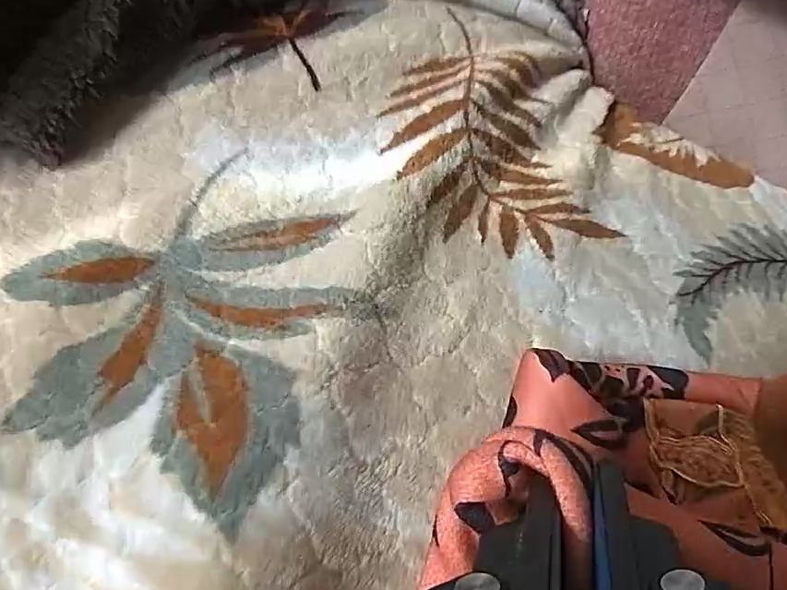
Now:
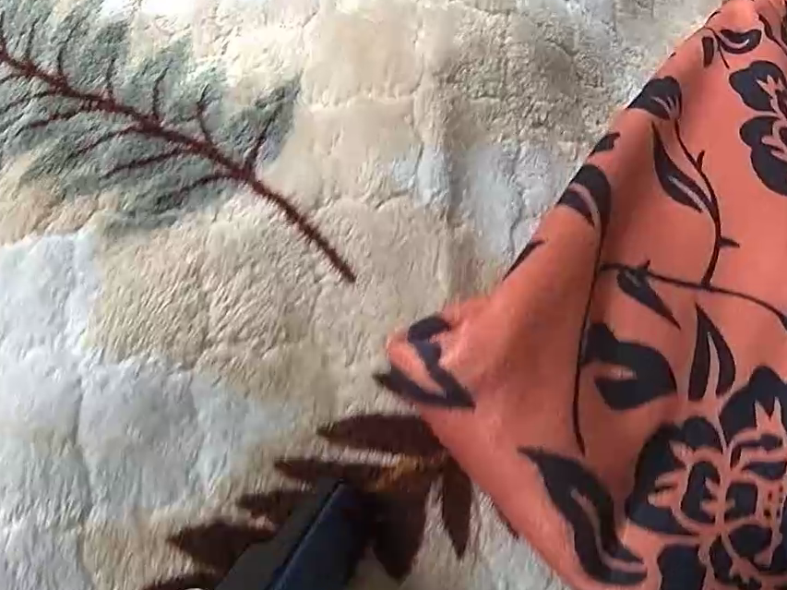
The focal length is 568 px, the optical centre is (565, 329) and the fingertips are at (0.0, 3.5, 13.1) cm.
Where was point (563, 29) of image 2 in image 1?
[297, 549]
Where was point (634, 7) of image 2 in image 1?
[364, 382]
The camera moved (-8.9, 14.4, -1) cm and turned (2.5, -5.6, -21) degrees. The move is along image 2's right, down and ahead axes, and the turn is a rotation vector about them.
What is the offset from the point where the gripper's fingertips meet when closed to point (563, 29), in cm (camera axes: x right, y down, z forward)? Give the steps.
Match in image 1: (297, 549)
Lens distortion: too large to triangulate
Depth by eye ≈ 17.2 cm
Right of the camera ≈ -0.1 cm
Down from the camera ≈ -10.1 cm
From the fingertips = (right, down, depth) - fingertips = (-0.1, -10.1, 17.2) - (0.0, 3.5, 13.1) = (-0.1, -13.6, 4.1) cm
Would the fingertips close on that exact spot? no
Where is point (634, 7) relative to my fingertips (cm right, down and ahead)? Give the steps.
Match in image 1: (364, 382)
Lens distortion: too large to triangulate
Depth by eye ≈ 21.8 cm
Right of the camera ≈ 3.0 cm
Down from the camera ≈ -14.0 cm
From the fingertips = (right, down, depth) - fingertips = (3.0, -14.0, 21.8) - (0.0, 3.5, 13.1) = (3.0, -17.5, 8.7) cm
Would the fingertips close on that exact spot? no
